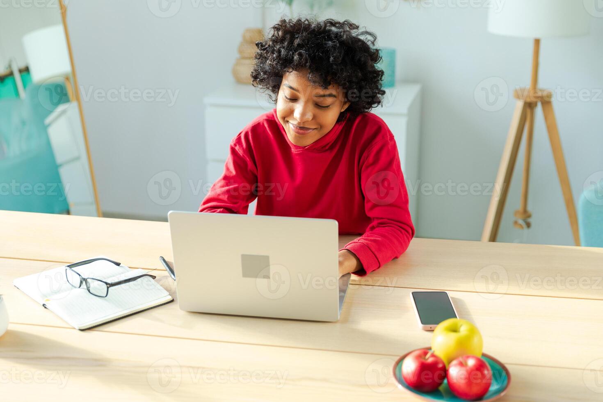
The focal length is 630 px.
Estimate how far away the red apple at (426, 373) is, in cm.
94.3
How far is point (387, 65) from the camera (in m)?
2.744
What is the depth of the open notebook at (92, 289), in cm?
125.3
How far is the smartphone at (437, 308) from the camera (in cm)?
118.8
